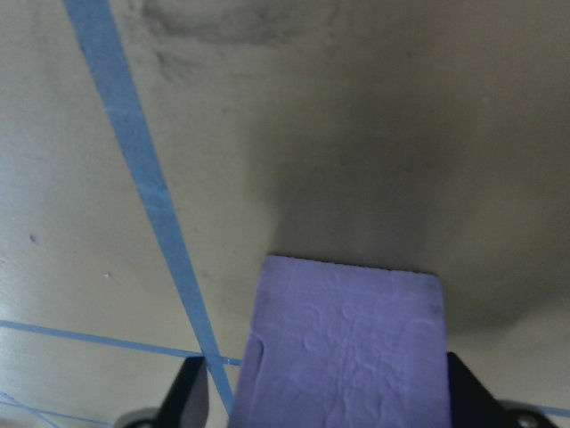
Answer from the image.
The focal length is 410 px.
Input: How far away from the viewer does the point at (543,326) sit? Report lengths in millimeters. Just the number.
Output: 149
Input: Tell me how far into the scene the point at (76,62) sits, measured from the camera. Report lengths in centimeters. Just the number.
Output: 9.4
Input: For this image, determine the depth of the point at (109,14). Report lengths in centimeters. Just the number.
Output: 8.4
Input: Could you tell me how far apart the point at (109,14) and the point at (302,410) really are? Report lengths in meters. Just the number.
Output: 0.103
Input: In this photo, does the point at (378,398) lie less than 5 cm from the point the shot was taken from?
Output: Nope.
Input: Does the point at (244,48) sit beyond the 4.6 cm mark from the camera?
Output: Yep.
